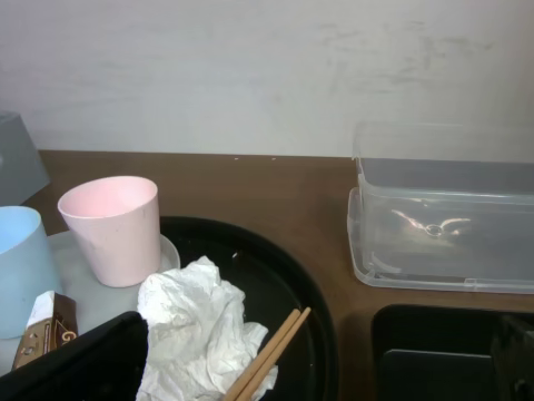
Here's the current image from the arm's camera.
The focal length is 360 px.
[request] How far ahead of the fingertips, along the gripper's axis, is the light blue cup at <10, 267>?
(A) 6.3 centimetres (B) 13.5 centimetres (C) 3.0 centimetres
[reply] B
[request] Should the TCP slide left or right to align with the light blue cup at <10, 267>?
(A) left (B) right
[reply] A
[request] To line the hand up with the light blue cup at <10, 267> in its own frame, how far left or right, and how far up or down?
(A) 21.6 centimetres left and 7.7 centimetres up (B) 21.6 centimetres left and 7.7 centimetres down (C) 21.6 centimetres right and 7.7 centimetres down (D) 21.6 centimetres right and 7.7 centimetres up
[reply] B
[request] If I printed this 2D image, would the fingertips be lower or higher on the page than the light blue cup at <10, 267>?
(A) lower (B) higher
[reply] A
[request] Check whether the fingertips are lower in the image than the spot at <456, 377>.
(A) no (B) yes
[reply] A
